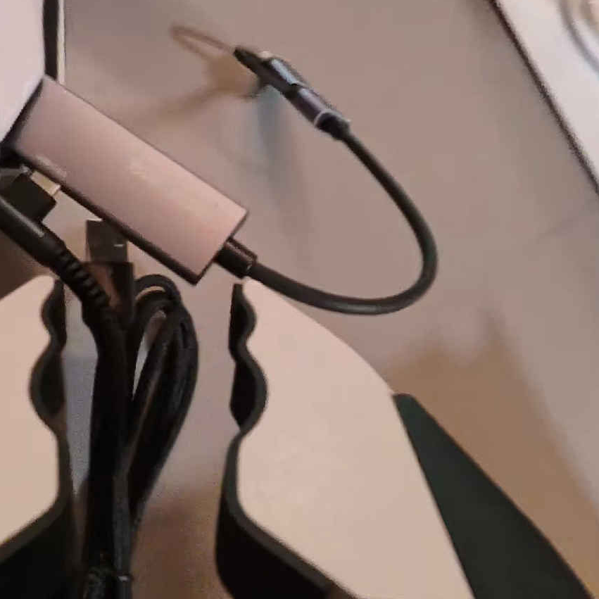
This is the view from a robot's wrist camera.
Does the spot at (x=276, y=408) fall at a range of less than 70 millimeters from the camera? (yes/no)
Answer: no
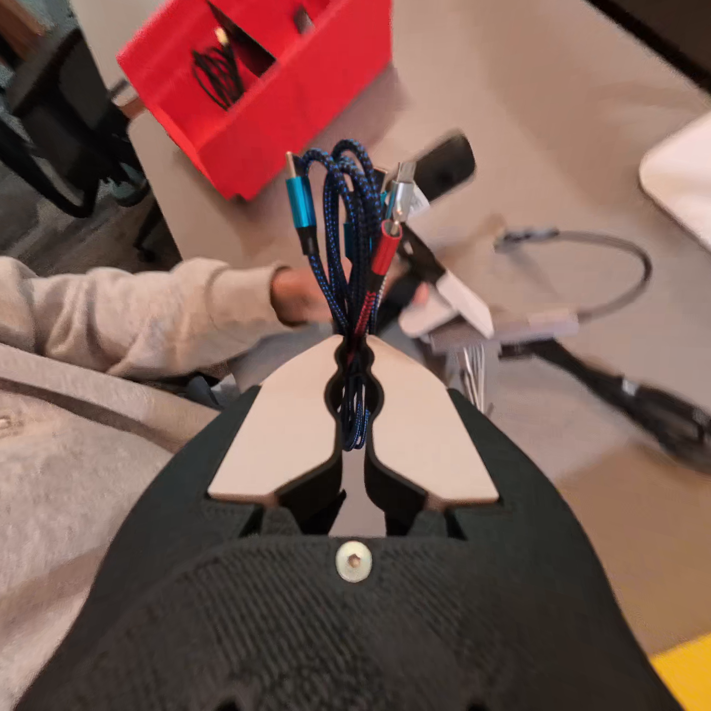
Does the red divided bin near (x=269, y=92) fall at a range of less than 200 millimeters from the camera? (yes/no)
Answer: no
